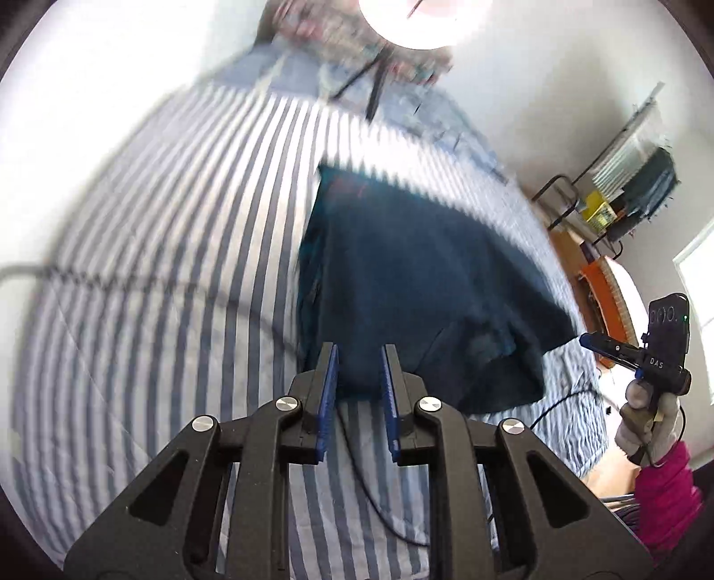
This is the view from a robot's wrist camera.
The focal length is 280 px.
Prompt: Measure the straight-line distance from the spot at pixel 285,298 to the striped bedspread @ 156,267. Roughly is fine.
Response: 13 cm

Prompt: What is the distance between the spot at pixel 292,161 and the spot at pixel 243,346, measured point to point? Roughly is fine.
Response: 28 cm

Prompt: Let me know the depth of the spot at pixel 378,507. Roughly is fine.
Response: 16 cm

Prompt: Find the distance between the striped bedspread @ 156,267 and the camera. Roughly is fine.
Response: 21 cm

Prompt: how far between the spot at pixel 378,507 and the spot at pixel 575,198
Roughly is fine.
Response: 234 cm

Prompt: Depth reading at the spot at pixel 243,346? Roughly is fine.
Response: 21 cm

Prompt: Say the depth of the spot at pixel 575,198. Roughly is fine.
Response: 157 cm

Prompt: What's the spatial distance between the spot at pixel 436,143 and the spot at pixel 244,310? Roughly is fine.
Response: 69 cm

